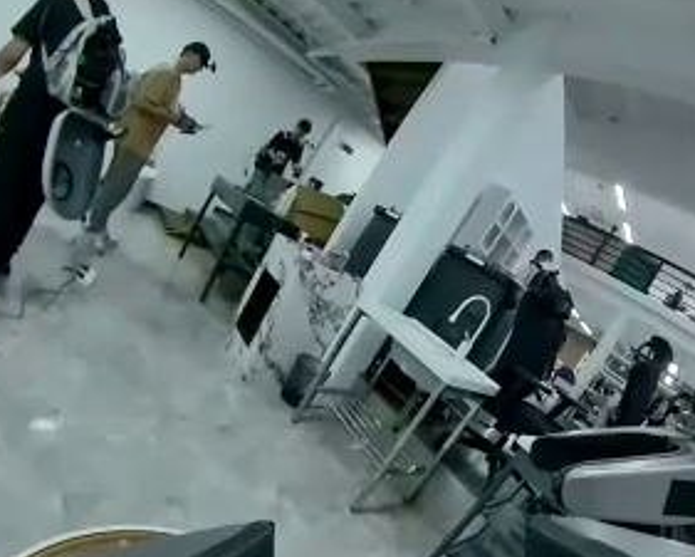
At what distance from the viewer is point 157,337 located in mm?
2067

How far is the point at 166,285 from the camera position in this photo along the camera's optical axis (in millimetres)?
2865

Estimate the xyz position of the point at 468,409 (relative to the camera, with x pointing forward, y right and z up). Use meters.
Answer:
(1.752, 0.612, -0.663)

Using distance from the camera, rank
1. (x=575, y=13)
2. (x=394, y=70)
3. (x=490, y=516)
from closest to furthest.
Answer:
(x=490, y=516) → (x=575, y=13) → (x=394, y=70)

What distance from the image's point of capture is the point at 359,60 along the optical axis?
13.119 ft

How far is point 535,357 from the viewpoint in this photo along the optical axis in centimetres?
202.5

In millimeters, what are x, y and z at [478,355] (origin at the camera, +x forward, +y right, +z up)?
(2119, 785, -453)

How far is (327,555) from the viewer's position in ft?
3.89

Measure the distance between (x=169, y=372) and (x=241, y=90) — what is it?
419.6 centimetres

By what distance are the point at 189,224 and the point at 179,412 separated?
365.7cm

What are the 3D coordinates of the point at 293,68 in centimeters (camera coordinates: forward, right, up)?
(497.0, -78.8, 288.3)

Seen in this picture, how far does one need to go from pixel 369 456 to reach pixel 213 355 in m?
1.13

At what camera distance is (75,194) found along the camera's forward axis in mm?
1454

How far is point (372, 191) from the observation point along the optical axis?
2999 mm

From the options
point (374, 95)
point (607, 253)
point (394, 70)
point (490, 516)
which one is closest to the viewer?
point (490, 516)

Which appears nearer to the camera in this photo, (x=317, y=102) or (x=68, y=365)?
(x=68, y=365)

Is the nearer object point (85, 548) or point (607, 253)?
point (85, 548)

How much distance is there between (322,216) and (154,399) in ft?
7.35

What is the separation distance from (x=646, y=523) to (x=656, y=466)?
0.03 m

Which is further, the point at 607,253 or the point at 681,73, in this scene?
the point at 607,253

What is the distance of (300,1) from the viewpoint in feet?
12.35

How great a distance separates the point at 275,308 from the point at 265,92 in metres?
3.97

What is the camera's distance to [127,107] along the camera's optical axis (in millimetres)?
2598
